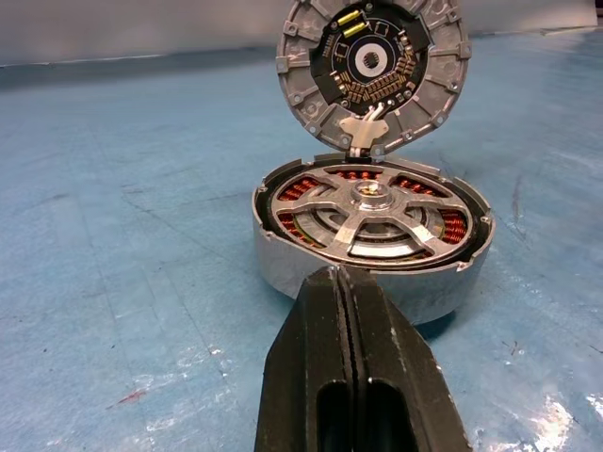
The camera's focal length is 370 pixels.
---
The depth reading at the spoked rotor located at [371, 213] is 5.4 in.
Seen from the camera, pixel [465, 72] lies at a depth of 6.7 in.
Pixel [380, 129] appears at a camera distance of 6.9 in.
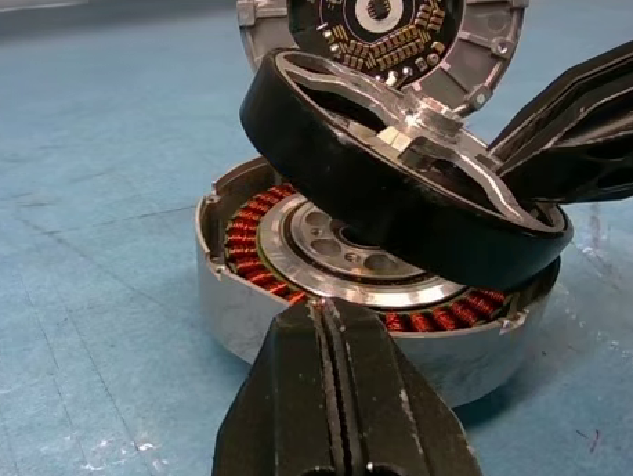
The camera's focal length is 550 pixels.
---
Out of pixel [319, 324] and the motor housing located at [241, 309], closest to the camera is pixel [319, 324].
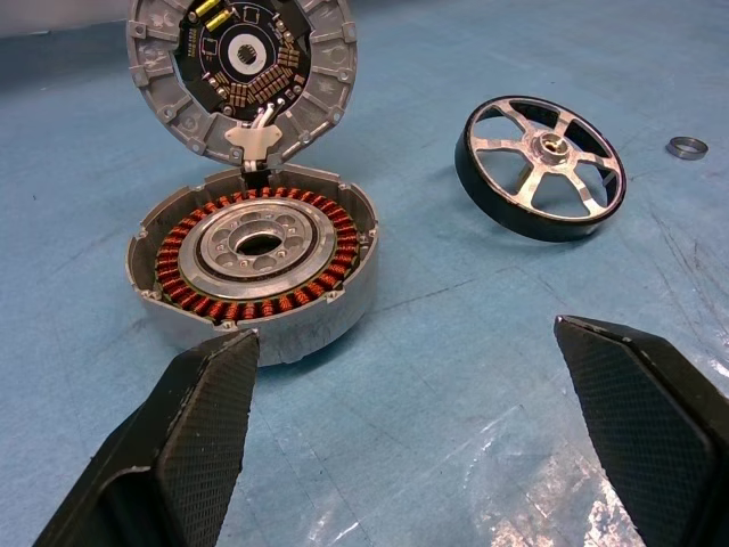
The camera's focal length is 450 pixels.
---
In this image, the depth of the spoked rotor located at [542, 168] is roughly 8.1 in.
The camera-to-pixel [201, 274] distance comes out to 6.2 in.
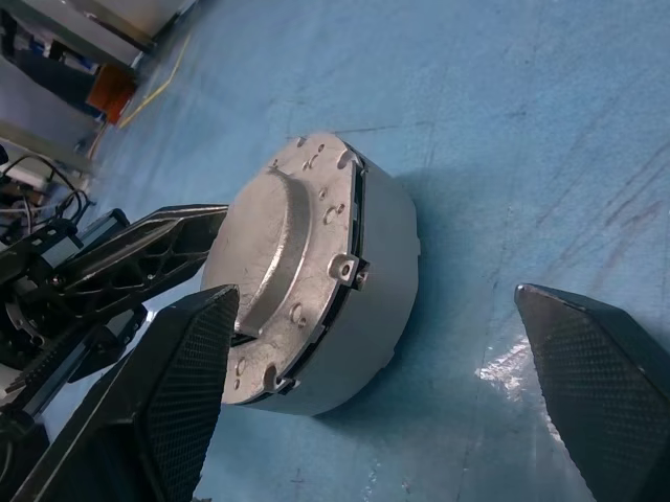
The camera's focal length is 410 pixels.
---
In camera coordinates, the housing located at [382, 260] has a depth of 4.7 in.
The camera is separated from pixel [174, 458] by 2.6 in.
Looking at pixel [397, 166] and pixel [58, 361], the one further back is pixel [397, 166].
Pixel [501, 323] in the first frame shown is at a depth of 5.4 in.
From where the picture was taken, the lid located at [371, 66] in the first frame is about 6.9 in away.
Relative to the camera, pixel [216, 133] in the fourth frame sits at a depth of 14.6 in.
